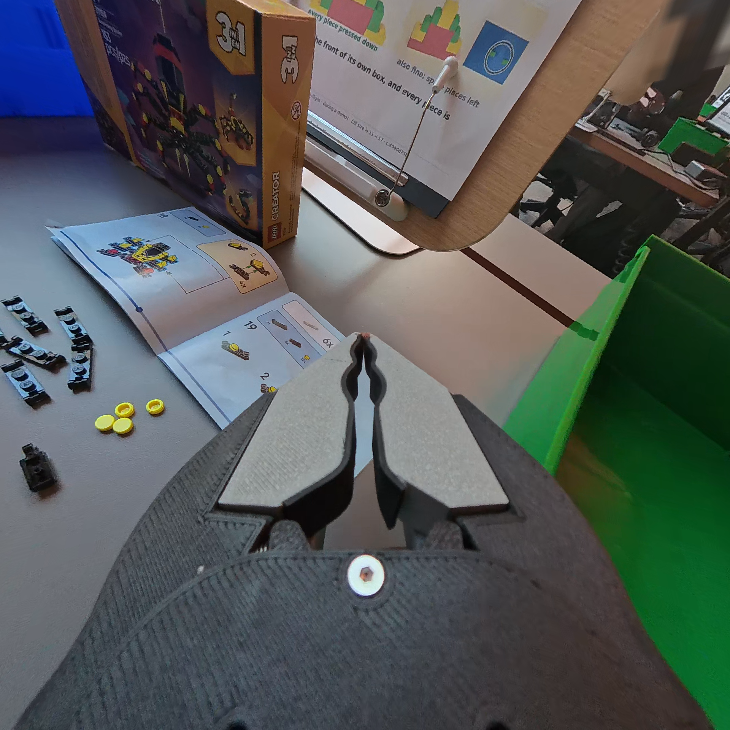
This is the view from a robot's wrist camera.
* **spatial distance the Lego set box at x=190, y=111 to the green bin at x=652, y=415:** 44.0 cm
* **z offset the green bin at x=652, y=415 from the spot at pixel x=347, y=387:** 17.2 cm
* **depth reading for the open instruction booklet at x=190, y=292:** 19.6 cm
* **the spot at pixel x=347, y=387 / the spot at pixel x=218, y=202 distance:** 23.9 cm
